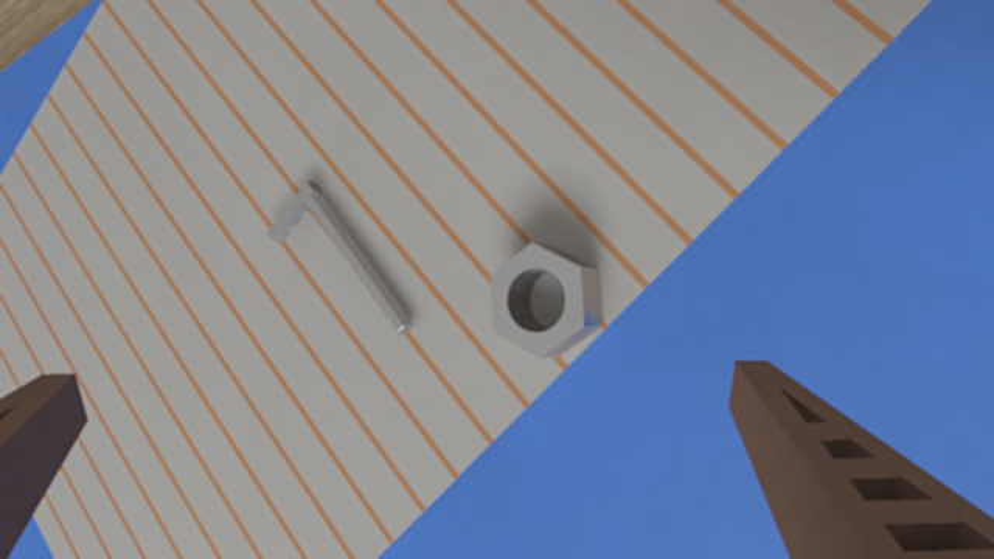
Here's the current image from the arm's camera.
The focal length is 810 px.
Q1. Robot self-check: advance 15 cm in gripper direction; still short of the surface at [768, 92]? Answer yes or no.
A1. No.

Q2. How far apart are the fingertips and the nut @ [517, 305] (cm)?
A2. It's 10.0 cm.

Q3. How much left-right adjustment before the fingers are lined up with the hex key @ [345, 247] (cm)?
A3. Approximately 3.0 cm to the left.

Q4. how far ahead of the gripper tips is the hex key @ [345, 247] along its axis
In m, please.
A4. 0.128 m ahead.

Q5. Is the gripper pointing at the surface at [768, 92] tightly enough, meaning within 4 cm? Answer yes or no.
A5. No.

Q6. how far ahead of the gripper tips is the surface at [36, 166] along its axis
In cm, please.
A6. About 22.3 cm along the axis.

